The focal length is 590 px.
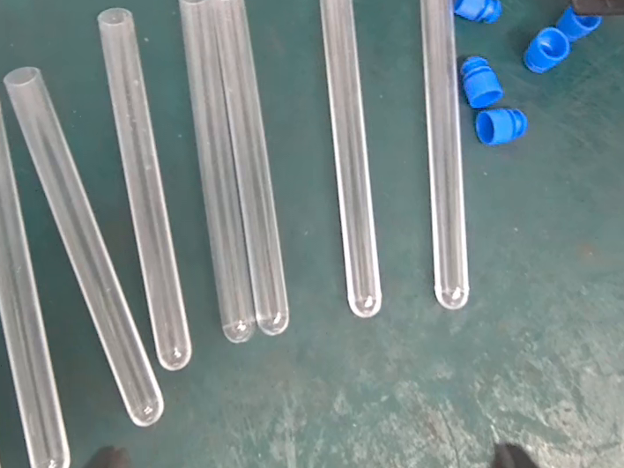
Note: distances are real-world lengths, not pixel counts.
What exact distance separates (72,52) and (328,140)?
0.123 meters

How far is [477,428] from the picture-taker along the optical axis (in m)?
0.258

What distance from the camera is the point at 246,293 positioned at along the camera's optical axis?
0.834ft

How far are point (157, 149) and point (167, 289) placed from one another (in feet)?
0.189

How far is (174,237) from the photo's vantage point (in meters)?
0.255

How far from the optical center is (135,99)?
0.262 m

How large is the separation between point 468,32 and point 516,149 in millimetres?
60

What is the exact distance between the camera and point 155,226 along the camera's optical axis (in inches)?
10.00

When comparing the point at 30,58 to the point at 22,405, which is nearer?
the point at 22,405

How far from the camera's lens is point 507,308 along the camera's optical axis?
267 mm

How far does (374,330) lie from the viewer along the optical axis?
0.850 feet

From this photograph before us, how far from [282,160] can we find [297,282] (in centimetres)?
5.1

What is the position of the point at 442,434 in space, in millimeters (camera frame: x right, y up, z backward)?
(54, -75, -256)

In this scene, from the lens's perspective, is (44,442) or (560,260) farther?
(560,260)

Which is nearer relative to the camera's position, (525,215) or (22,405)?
(22,405)

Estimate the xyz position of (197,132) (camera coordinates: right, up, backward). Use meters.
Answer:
(-0.051, 0.044, -0.262)

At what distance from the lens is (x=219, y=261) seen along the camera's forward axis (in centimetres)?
25.5

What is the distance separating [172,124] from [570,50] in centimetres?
20.0

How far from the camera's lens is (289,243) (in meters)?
0.260

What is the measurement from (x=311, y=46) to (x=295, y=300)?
0.112m

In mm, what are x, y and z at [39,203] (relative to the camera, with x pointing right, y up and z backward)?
(-116, 13, -251)
